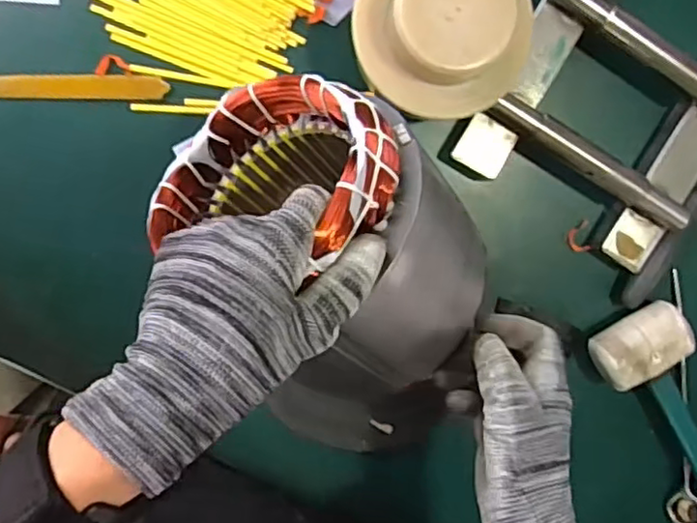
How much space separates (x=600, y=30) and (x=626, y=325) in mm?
222

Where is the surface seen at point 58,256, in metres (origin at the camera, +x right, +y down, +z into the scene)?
(-0.220, -0.004, 0.504)

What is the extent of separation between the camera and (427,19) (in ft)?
1.181

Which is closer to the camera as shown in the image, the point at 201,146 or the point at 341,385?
the point at 201,146

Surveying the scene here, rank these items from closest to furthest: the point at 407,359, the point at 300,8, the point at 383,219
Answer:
1. the point at 383,219
2. the point at 407,359
3. the point at 300,8

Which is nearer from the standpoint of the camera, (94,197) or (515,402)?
(515,402)

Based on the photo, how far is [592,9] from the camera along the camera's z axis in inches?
17.17

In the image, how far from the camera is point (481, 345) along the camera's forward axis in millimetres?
374

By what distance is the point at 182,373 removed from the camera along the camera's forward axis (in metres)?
0.264

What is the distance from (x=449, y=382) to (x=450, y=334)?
0.046m

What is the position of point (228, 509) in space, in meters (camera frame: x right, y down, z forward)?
(-0.079, 0.165, 0.440)

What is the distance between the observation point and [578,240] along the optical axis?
20.02 inches

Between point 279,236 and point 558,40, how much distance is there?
301mm

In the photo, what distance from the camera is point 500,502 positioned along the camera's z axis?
1.105 feet

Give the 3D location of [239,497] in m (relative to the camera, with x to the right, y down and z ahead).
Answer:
(-0.075, 0.163, 0.454)

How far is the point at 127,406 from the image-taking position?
0.261 metres

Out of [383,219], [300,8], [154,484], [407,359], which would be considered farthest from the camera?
[300,8]

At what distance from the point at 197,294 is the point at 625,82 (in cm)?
41.7

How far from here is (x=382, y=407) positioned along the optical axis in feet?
1.679

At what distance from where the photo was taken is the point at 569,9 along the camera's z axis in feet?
1.485

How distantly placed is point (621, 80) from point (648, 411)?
276 millimetres

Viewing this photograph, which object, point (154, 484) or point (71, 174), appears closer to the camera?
point (154, 484)

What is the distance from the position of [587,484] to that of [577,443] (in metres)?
0.037
